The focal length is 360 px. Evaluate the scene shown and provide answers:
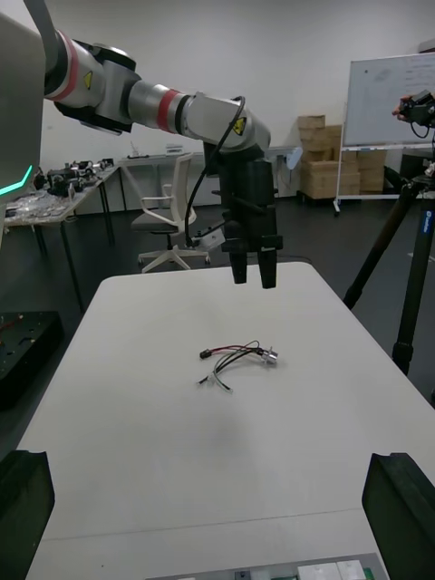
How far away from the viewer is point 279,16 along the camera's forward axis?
165.86 inches

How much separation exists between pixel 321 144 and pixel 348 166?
0.469 meters

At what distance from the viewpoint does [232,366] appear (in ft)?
2.537

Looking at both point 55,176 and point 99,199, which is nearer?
point 55,176

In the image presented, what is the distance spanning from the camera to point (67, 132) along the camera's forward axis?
4.439m

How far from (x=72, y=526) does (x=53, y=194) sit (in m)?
2.807

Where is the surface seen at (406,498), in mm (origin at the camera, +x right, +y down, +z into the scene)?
(43, 46, 79)

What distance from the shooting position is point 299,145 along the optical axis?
483.2cm

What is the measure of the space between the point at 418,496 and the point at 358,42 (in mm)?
5646

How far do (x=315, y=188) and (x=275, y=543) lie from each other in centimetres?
460.0

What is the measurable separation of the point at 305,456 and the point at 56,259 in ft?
11.342

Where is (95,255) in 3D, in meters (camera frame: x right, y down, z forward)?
(-1.194, -0.367, 3.637)

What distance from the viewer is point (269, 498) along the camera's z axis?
0.499m

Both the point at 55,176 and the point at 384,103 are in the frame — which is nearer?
the point at 55,176

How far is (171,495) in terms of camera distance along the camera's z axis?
514mm

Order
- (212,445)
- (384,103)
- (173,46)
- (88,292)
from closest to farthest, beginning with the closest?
(212,445) < (88,292) < (384,103) < (173,46)

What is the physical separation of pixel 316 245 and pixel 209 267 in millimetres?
1135

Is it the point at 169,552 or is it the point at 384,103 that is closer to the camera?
the point at 169,552

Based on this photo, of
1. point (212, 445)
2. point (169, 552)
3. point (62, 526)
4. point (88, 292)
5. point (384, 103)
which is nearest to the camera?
point (169, 552)

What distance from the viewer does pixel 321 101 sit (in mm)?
4656

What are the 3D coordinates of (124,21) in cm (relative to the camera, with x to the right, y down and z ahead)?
(-102.8, -315.8, 411.9)

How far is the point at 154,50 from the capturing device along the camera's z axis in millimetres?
4258

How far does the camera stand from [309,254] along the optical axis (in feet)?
11.168
